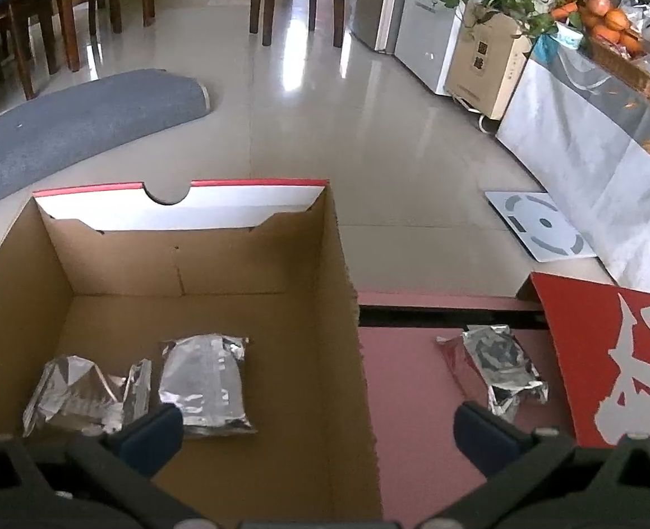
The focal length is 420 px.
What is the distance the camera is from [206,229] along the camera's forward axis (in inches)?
12.09

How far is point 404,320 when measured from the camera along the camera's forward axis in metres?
0.363

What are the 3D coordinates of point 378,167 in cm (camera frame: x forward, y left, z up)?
(105.6, -13.7, 25.1)

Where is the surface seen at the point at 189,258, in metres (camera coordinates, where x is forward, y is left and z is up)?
(0.326, 0.109, 0.007)

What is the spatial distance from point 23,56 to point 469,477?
1.871 meters

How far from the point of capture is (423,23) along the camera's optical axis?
1499 millimetres

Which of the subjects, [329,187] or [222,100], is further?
[222,100]

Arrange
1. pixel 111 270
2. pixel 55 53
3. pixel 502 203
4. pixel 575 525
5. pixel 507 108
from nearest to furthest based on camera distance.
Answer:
pixel 575 525
pixel 111 270
pixel 502 203
pixel 507 108
pixel 55 53

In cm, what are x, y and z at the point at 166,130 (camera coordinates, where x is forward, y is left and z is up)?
(109.1, 44.8, 39.0)

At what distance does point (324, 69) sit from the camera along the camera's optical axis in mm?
1581

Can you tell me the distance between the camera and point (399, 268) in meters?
0.795

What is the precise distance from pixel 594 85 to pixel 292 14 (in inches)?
82.94

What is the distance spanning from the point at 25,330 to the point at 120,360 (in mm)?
84

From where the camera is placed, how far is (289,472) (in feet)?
0.832

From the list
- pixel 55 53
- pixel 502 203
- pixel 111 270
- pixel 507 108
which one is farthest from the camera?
pixel 55 53

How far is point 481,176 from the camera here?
110.2cm

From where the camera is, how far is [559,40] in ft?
3.122

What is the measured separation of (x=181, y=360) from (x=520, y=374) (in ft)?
0.847

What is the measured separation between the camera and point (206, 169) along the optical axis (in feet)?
3.165

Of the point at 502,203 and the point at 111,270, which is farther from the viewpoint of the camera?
the point at 502,203

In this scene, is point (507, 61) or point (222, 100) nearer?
point (507, 61)

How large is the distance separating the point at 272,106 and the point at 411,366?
1129mm

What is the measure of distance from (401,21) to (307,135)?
1061 millimetres
